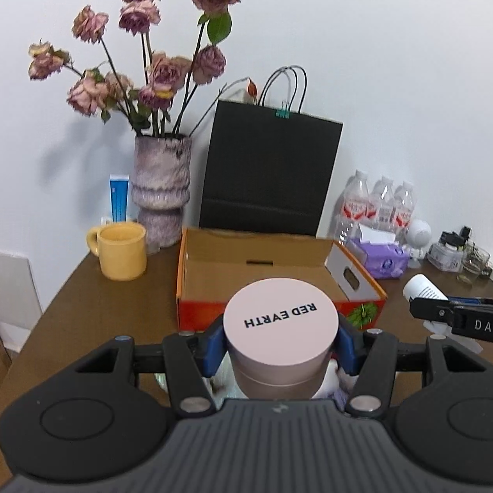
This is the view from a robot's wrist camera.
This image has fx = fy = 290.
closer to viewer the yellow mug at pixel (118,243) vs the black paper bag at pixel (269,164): yellow mug
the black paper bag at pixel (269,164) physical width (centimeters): 25
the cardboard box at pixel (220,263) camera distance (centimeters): 60
